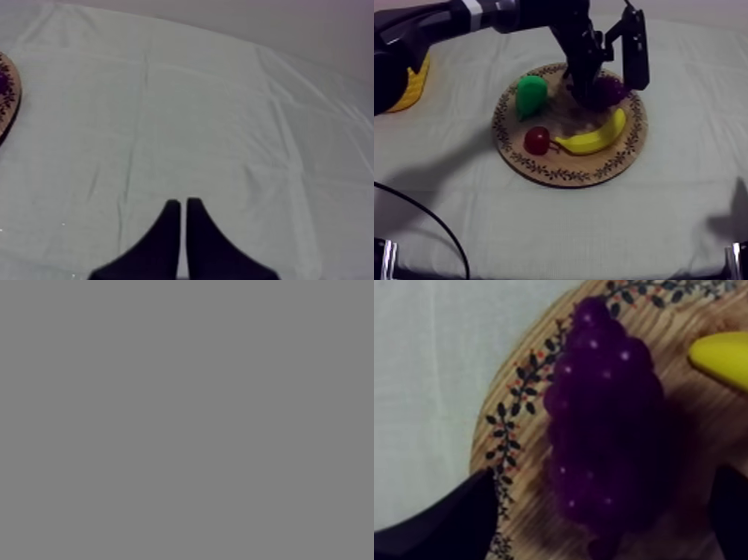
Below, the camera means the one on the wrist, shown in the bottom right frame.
Width-wise, the grapes at (603, 421) comes in at 2 in.
